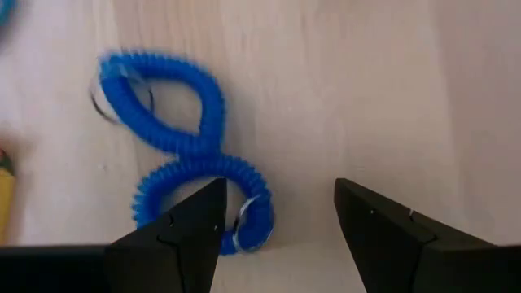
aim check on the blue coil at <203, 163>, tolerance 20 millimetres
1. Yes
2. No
2
